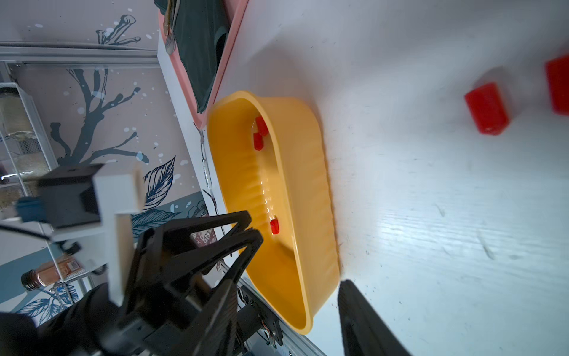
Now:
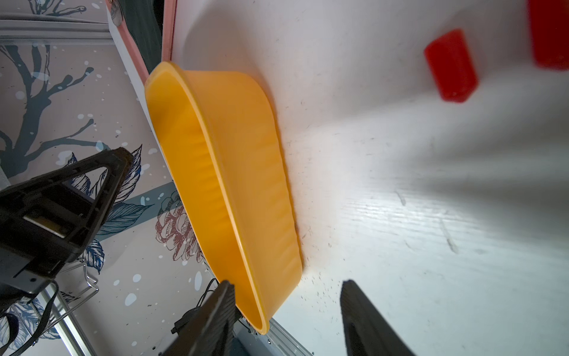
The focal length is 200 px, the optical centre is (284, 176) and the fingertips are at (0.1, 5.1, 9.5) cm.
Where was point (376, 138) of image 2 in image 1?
[418, 159]
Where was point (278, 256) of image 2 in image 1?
[321, 258]
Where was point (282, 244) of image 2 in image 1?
[325, 248]
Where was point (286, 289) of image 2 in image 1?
[326, 291]
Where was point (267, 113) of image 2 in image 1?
[317, 134]
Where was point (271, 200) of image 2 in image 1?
[318, 208]
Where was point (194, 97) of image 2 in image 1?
[270, 119]
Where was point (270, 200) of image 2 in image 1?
[317, 208]
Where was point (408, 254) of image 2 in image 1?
[446, 261]
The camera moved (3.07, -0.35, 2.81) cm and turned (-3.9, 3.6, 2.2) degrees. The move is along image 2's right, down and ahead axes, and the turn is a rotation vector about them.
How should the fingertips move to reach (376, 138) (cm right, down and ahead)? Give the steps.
Same point in image 1: (418, 159)
Lens distortion: small
Corrected for the turn = (418, 159) rotated by (3.9, -3.6, -2.2) degrees = (401, 141)
Disparity in x = 401 - 376 = 25 px
Pixels from centre = 401 - 284 = 117 px
Depth = (focal length * move right - pixels from centre * move ahead) / disparity = (200 * 3.07 - 117 * 2.81) / 25 = (614 - 328.77) / 25 = 285.23 / 25 = 11.4 cm
Right of the camera ≈ 5.2 cm
Down from the camera ≈ -2.0 cm
From the fingertips = (right, down, depth) - fingertips = (5.2, -2.0, 11.4) - (0.1, 5.1, 9.5) = (5.1, -7.1, 1.9) cm
If I closed now, would that point be between the fingertips? no
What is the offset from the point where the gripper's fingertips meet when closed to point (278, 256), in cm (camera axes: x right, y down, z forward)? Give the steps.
Same point in image 1: (321, 258)
Lens distortion: small
Corrected for the turn = (321, 258) rotated by (3.9, -3.6, -2.2) degrees = (310, 241)
Disparity in x = 310 - 278 = 32 px
Pixels from centre = 310 - 284 = 26 px
Depth = (focal length * move right - pixels from centre * move ahead) / disparity = (200 * 3.07 - 26 * 2.81) / 32 = (614 - 73.06) / 32 = 540.94 / 32 = 16.9 cm
Right of the camera ≈ -0.5 cm
Down from the camera ≈ 6.3 cm
From the fingertips = (right, down, depth) - fingertips = (-0.5, 6.3, 16.9) - (0.1, 5.1, 9.5) = (-0.6, 1.2, 7.4) cm
If I closed now, would that point be between the fingertips? no
